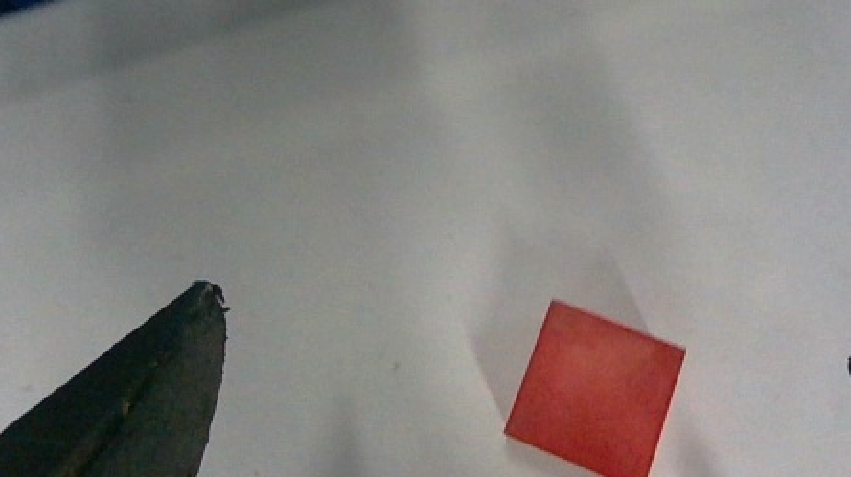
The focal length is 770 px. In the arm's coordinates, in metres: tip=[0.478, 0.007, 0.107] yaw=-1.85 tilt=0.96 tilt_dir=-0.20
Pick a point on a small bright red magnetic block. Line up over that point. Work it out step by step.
Small bright red magnetic block: at (595, 395)
Where the gripper would land: (551, 394)
Gap right in the picture ~ 0.011 m
Gap up in the picture ~ -0.001 m
Picture right, in the arm's axes = (cos(yaw), sin(yaw)) = (cos(-1.85), sin(-1.85)) = (-0.276, -0.961)
Picture up, in the arm's axes = (-sin(yaw), cos(yaw)) = (0.961, -0.276)
Move = gap right * picture right + gap up * picture up = 0.011 * (-0.276, -0.961) + (-0.001) * (0.961, -0.276) = (-0.004, -0.010) m
New position = tip + move = (0.478, 0.007) + (-0.004, -0.010) = (0.474, -0.003) m
Distance to move = sqrt((-0.004)**2 + (-0.010)**2) = 0.011 m
Lined up to begin with (within 0.02 m)? 0.011 < 0.02, so yes
